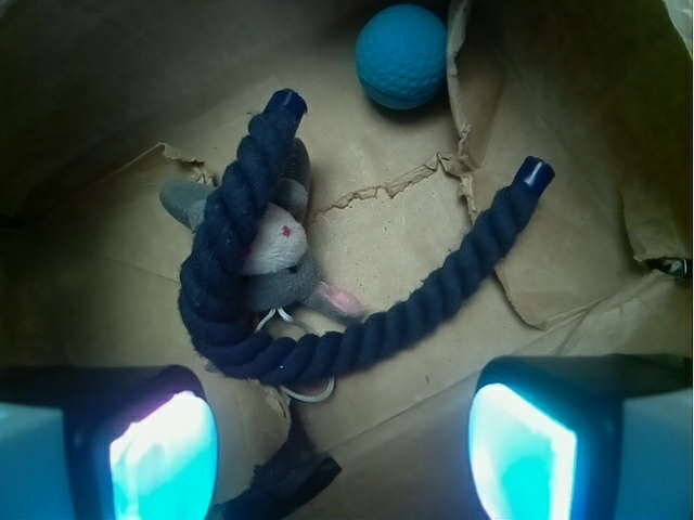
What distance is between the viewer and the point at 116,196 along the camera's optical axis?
0.162 metres

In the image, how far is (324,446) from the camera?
142 mm

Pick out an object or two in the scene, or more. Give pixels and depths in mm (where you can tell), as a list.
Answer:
- teal ball [401,53]: 129 mm
- blue rope [358,335]
- small grey plush mouse [271,255]: 119 mm

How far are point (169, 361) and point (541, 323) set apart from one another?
0.156 metres

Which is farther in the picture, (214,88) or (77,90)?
(214,88)

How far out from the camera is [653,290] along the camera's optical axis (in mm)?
122

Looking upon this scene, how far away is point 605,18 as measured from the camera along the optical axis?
11.5 cm

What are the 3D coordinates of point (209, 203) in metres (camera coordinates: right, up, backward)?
(-0.035, 0.018, -0.103)

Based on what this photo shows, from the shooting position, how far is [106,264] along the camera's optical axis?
159mm

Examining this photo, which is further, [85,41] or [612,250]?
[612,250]

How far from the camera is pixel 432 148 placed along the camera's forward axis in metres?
0.160

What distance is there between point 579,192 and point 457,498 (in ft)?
0.452

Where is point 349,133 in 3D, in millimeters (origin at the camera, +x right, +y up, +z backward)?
(9, 61, -164)

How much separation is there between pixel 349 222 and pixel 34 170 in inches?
5.48

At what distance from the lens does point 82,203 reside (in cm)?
16.2

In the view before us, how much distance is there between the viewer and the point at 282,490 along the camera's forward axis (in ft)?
0.428

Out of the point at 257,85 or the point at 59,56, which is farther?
the point at 257,85

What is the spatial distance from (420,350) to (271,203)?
84 mm
